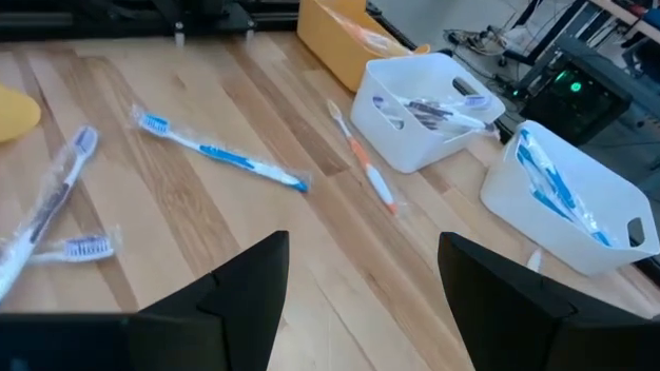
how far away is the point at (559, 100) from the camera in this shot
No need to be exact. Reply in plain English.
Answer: In this image, the depth of the point at (559, 100) is roughly 102 inches.
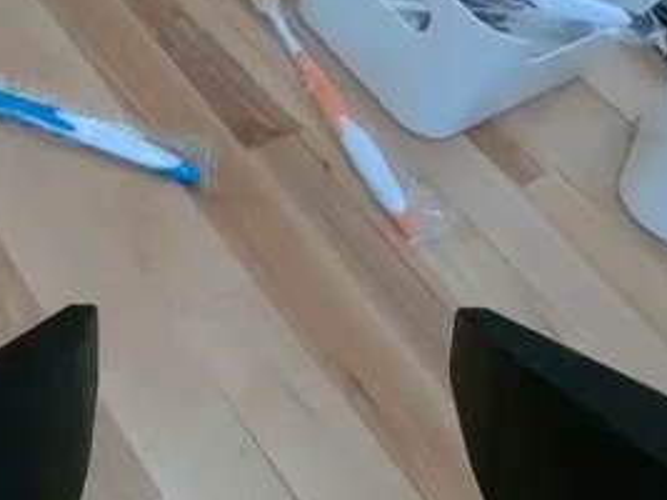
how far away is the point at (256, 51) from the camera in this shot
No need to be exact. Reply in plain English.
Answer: In this image, the depth of the point at (256, 51) is roughly 17 inches.
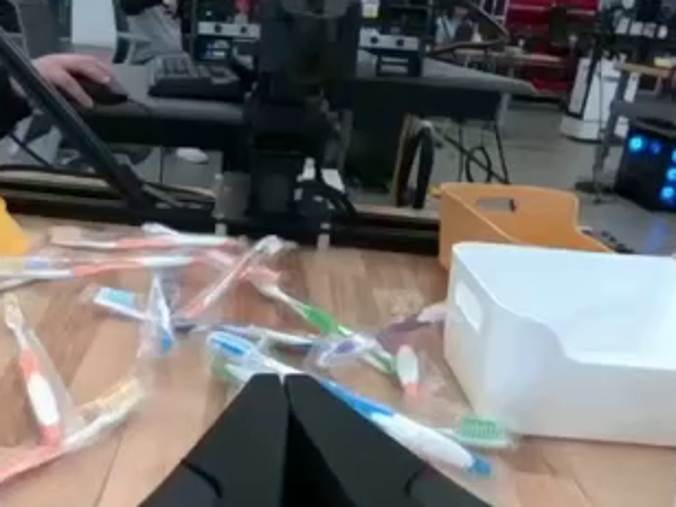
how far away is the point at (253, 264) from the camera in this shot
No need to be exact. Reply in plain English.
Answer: In this image, the depth of the point at (253, 264) is roughly 25 inches.
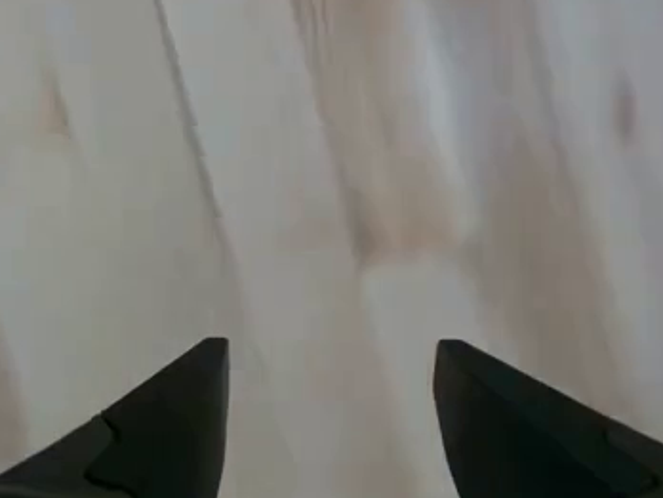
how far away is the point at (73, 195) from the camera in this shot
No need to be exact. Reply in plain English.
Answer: In this image, the depth of the point at (73, 195) is roughly 9 inches.
